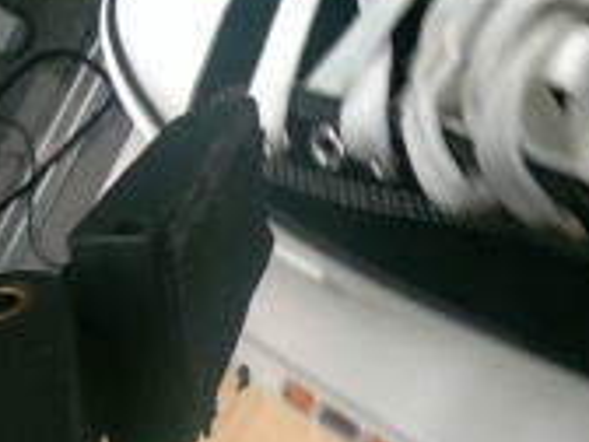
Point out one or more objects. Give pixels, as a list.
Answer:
- laces [478, 82]

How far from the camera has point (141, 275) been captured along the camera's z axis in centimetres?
8.0

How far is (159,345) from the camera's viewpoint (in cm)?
8.3

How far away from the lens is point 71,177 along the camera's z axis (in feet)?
4.68

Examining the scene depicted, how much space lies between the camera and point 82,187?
1.41 m

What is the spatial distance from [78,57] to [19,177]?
241mm

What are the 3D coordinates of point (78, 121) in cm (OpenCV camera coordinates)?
(-37.6, -18.1, 143.5)

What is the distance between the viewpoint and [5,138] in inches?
59.52

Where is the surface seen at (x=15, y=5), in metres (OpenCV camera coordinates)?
(-0.535, -0.425, 1.578)

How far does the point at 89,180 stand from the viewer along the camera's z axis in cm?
140.6

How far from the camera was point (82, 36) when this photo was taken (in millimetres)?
1488

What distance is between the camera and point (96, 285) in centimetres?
8.1
